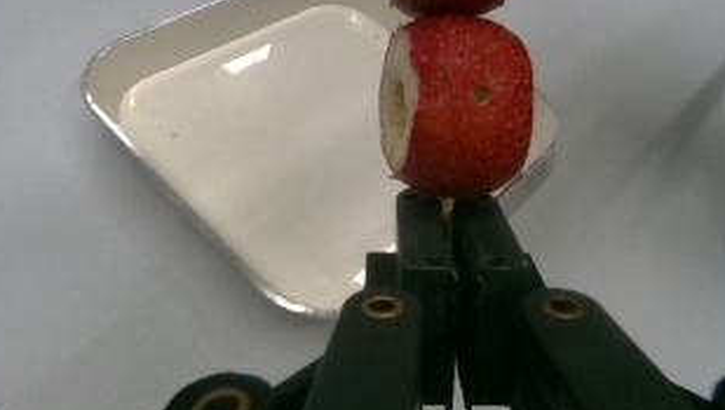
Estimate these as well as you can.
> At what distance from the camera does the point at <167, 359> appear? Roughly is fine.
approximately 15 cm
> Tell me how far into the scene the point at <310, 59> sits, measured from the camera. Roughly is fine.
approximately 24 cm
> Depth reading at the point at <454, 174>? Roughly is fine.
approximately 9 cm
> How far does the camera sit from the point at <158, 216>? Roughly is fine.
approximately 18 cm
